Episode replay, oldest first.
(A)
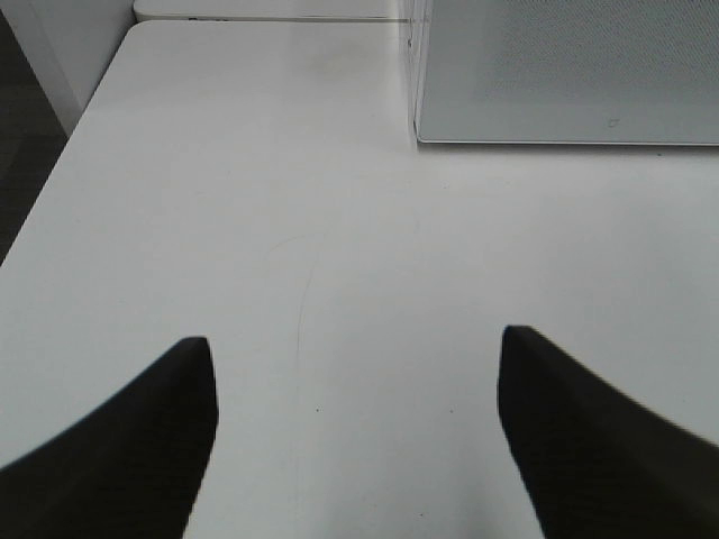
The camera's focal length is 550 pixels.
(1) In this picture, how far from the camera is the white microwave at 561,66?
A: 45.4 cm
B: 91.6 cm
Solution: A: 45.4 cm
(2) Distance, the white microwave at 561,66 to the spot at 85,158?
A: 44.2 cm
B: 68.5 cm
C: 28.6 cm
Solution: A: 44.2 cm
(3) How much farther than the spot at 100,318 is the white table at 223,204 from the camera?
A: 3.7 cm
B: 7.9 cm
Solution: B: 7.9 cm
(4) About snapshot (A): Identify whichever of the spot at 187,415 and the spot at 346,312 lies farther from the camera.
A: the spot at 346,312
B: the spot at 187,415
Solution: A: the spot at 346,312
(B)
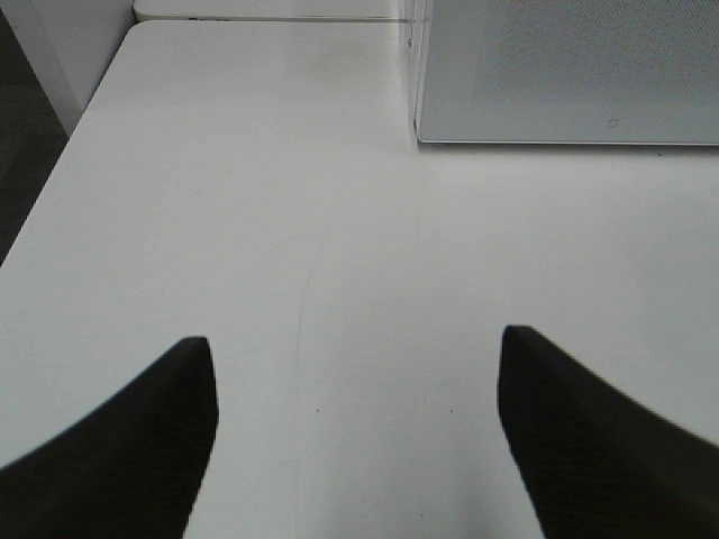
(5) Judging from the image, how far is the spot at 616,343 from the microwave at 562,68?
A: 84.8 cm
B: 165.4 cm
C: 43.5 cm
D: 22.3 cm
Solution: D: 22.3 cm
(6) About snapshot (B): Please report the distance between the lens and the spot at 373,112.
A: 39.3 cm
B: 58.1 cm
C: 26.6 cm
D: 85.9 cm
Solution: B: 58.1 cm
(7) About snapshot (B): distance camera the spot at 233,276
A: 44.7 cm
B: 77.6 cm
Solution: A: 44.7 cm
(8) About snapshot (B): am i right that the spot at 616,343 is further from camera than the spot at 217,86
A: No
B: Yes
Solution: A: No
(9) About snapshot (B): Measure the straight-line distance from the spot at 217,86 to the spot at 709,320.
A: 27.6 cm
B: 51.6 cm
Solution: B: 51.6 cm
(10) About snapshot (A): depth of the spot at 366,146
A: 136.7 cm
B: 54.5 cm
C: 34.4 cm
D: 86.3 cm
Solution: B: 54.5 cm
